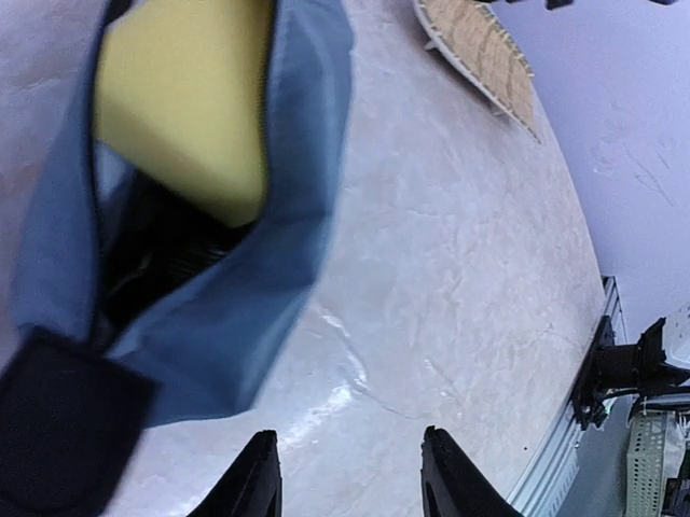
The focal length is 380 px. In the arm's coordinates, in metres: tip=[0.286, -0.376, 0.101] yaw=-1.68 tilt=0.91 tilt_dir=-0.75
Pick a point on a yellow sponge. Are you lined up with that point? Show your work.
Yellow sponge: at (183, 65)
Where the gripper would land if it went straight down: (232, 405)
Gap right in the image ≈ -0.052 m
Gap up in the image ≈ 0.099 m
Image right, in the arm's axes = (cos(yaw), sin(yaw)) = (cos(-1.68), sin(-1.68)) = (-0.109, -0.994)
Image up, in the arm's axes = (-sin(yaw), cos(yaw)) = (0.994, -0.109)
Move = gap right × image right + gap up × image up = -0.052 × (-0.109, -0.994) + 0.099 × (0.994, -0.109) = (0.104, 0.041) m
New position = tip + move = (0.286, -0.376) + (0.104, 0.041) = (0.390, -0.335) m
Distance to move = √(0.104² + 0.041²) = 0.112 m
Lined up (within 0.02 m)? 0.112 ≥ 0.02, so no
